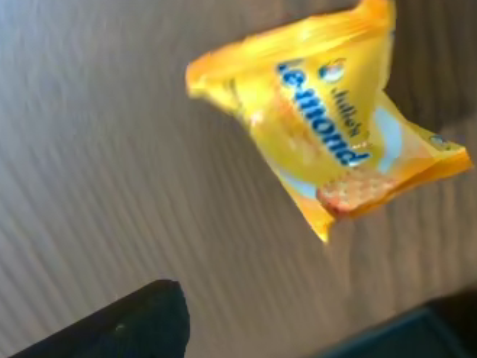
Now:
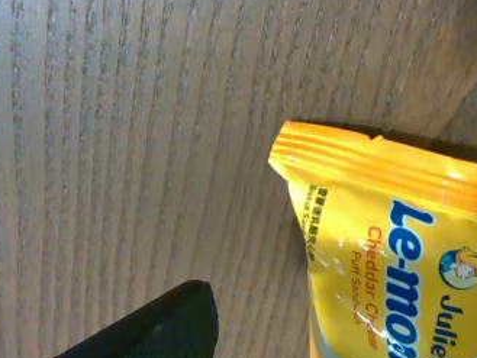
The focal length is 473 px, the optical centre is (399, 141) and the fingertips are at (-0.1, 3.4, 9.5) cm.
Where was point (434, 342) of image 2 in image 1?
[344, 119]
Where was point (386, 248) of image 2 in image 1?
[285, 86]
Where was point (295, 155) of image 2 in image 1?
[203, 74]
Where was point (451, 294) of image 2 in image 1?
[336, 86]
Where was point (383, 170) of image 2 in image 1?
[260, 52]
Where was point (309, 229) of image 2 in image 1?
[237, 106]
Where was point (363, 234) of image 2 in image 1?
[268, 88]
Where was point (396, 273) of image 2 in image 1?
[300, 94]
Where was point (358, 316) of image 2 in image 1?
[298, 141]
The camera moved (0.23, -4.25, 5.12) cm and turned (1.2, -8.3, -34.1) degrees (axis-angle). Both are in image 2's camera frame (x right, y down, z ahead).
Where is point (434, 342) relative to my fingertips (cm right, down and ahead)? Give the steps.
In image 1: (344, 119)
Lens distortion: small
With the camera's turn undone = (344, 119) rotated by (-1.2, 8.3, 34.1) degrees = (428, 121)
Shift in y = 121 - 342 = -221 px
Pixels from centre = 121 - 141 = -20 px
Depth = (focal length * move down - pixels from centre * move ahead) / shift = (473 * (-4.25) - (-20) * 5.12) / (-221) = (-2010.25 - (-102.4)) / (-221) = -1907.85 / (-221) = 8.6 cm
Right of the camera = (x - centre x) * depth / focal length = (434 - 399) * 8.6 / 473 = 0.6 cm
Down from the camera = (y - centre y) * depth / focal length = (342 - 141) * 8.6 / 473 = 3.7 cm
Offset = (right, down, depth) - fingertips = (0.6, 3.7, 8.6) - (-0.1, 3.4, 9.5) = (0.7, 0.3, -0.9) cm
Is that point where the fingertips would close? yes
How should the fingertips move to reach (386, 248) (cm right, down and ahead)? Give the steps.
In image 1: (285, 86)
Lens distortion: small
With the camera's turn undone = (285, 86) rotated by (-1.2, 8.3, 34.1) degrees = (398, 63)
Shift in y = 63 - 248 = -185 px
Pixels from centre = 63 - 141 = -78 px
Depth = (focal length * move down - pixels from centre * move ahead) / shift = (473 * (-4.25) - (-78) * 5.12) / (-185) = (-2010.25 - (-399.36)) / (-185) = -1610.89 / (-185) = 8.7 cm
Right of the camera = (x - centre x) * depth / focal length = (386 - 399) * 8.7 / 473 = -0.2 cm
Down from the camera = (y - centre y) * depth / focal length = (248 - 141) * 8.7 / 473 = 2.0 cm
Offset = (right, down, depth) - fingertips = (-0.2, 2.0, 8.7) - (-0.1, 3.4, 9.5) = (-0.1, -1.4, -0.8) cm
Is that point where the fingertips would close? maybe
